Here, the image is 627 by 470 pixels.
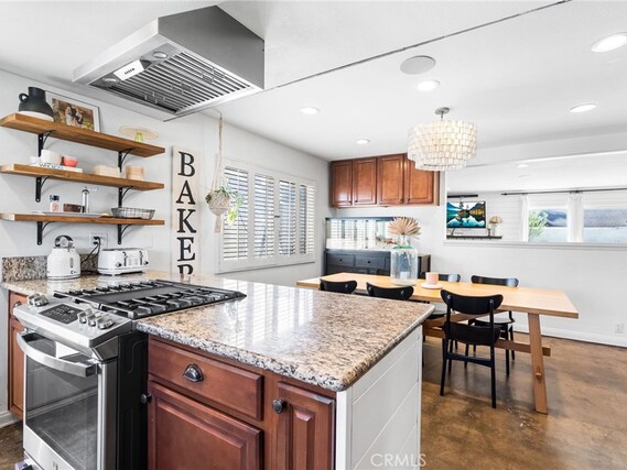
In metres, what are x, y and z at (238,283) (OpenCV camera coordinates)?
(-0.49, 0.32, 2.12)

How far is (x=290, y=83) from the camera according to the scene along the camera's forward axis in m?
2.34

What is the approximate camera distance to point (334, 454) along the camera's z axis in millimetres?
776

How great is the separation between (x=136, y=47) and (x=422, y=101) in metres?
2.18

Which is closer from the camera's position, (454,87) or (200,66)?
(200,66)

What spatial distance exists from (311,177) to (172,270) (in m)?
2.43

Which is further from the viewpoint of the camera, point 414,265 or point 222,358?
point 414,265

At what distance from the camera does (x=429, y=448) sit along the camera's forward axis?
1.85m

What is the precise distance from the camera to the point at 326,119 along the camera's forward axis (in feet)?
10.4

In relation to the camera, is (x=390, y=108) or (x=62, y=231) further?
(x=390, y=108)

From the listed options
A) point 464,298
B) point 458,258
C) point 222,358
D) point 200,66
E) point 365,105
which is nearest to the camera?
point 222,358

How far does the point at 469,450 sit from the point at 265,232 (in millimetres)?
2868

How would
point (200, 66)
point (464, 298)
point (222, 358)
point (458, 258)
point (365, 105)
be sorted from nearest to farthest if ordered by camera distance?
point (222, 358) → point (200, 66) → point (464, 298) → point (365, 105) → point (458, 258)

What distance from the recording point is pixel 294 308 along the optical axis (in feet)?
4.64

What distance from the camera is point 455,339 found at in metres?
2.49

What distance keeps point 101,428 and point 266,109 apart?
103 inches

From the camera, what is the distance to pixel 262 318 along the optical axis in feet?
4.06

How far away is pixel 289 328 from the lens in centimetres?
112

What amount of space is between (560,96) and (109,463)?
3.54 meters

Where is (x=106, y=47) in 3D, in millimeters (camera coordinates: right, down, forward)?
(-1215, -1104, 1928)

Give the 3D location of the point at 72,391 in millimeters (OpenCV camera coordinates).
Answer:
(-952, 619, 1303)

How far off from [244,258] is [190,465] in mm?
2643

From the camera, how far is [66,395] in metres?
1.33
